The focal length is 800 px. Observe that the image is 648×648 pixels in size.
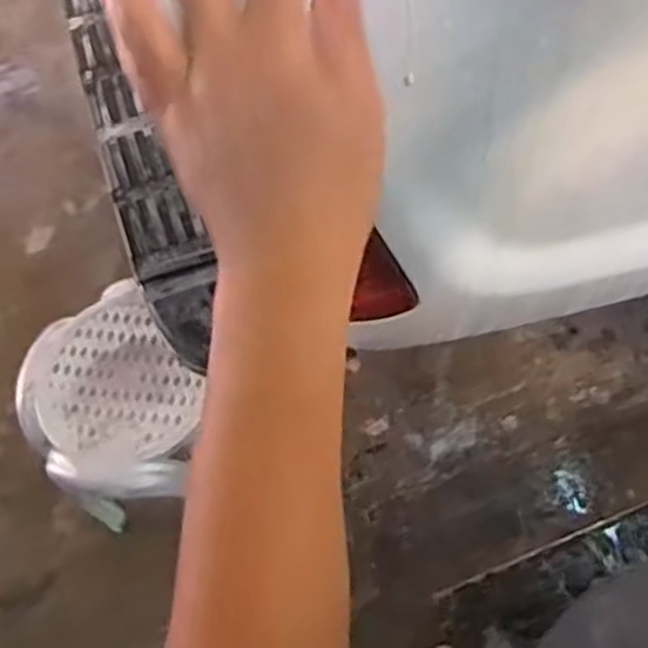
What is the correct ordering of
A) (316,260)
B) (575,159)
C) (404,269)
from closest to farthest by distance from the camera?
(316,260) < (575,159) < (404,269)

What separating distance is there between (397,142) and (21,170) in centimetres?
168.9

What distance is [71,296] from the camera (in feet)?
6.35

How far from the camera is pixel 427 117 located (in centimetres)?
48.6

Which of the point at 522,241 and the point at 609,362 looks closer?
the point at 522,241

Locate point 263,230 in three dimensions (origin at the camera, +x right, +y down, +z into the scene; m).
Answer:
(-0.023, -0.038, 0.324)

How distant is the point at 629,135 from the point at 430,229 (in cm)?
16.8

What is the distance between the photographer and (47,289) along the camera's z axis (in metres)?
1.92

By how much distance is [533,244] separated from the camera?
67.8 centimetres

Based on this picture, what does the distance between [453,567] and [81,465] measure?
668 millimetres

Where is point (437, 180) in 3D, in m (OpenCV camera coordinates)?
(0.080, -0.101, 0.553)

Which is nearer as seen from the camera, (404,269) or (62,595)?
(404,269)

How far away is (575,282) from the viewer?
776mm

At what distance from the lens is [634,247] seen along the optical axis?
2.459ft

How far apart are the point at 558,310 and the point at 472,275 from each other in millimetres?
193

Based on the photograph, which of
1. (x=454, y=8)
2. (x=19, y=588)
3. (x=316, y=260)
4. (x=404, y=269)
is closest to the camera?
(x=316, y=260)

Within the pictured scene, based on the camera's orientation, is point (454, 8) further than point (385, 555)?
No

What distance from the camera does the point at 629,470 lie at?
1486mm

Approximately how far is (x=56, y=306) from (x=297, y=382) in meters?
1.69

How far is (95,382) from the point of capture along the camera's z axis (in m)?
1.25

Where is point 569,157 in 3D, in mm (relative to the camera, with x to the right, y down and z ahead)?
(183, -124, 574)

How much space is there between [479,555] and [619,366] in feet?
1.53

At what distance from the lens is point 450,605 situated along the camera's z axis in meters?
1.06
